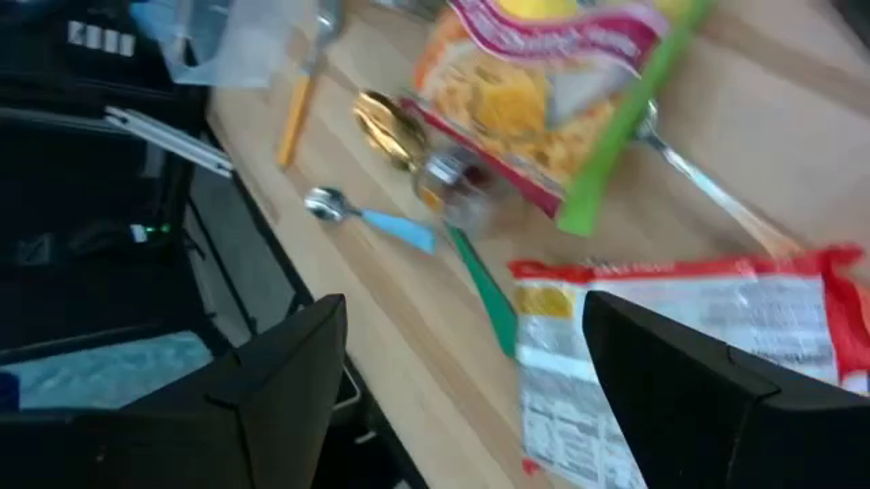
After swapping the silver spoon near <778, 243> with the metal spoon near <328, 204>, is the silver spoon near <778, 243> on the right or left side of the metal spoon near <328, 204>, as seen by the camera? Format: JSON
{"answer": "left"}
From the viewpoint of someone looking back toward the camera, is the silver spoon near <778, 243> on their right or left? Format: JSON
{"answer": "left"}
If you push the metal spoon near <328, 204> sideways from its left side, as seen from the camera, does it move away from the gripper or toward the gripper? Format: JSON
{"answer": "toward the gripper"}
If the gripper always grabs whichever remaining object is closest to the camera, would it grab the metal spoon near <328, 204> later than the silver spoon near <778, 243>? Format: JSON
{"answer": "yes"}
